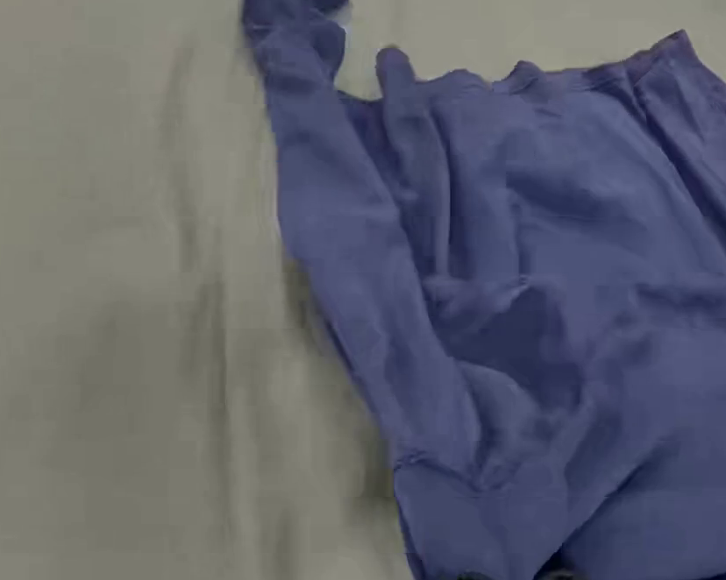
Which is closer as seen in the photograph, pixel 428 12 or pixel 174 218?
pixel 174 218

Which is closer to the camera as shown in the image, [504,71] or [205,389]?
[205,389]

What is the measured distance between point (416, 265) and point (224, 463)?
0.368 feet

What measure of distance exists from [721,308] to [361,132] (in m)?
0.193

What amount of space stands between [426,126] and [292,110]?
0.095 metres

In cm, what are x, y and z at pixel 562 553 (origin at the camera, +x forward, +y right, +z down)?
(13.9, 6.1, 8.7)

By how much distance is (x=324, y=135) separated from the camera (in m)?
0.248

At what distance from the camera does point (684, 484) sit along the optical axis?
14.7 cm

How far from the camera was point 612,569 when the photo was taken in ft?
0.433

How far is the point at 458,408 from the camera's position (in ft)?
0.535

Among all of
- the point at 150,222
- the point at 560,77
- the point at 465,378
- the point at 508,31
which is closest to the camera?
the point at 465,378

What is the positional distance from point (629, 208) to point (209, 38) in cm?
31.8

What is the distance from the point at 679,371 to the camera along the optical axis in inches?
6.83

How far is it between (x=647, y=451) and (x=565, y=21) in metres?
0.427

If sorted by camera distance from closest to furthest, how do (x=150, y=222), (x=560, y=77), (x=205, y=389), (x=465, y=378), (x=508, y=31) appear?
(x=465, y=378) → (x=205, y=389) → (x=150, y=222) → (x=560, y=77) → (x=508, y=31)

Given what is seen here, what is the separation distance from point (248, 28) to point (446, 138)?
0.215 metres

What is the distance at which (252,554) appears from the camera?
0.170m

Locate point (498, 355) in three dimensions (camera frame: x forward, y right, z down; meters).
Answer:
(0.195, 0.054, 0.026)

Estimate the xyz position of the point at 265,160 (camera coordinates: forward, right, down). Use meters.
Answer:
(0.277, -0.057, -0.072)

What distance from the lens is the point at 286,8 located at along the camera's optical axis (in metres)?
0.354

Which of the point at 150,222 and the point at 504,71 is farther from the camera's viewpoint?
the point at 504,71

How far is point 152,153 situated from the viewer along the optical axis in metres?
0.278

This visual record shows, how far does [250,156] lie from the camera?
0.915 ft
